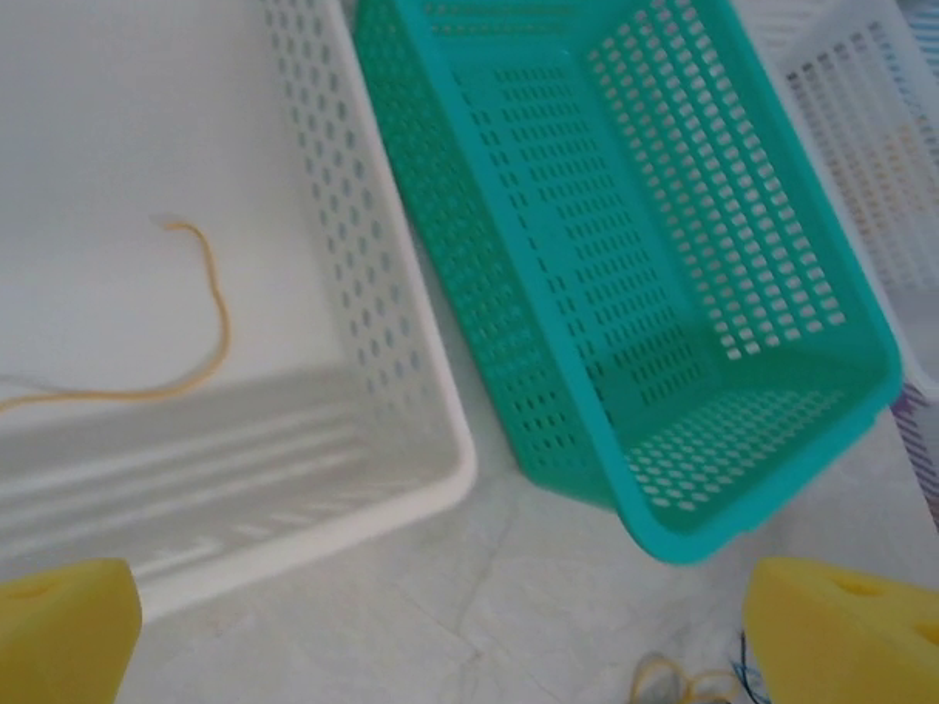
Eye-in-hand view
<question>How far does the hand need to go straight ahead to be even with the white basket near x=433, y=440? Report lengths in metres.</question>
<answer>0.143</answer>
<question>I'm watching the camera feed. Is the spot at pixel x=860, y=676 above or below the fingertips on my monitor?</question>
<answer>below</answer>
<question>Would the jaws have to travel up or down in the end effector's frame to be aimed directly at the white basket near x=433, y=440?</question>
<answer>down</answer>
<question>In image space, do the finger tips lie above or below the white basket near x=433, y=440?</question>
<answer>below</answer>
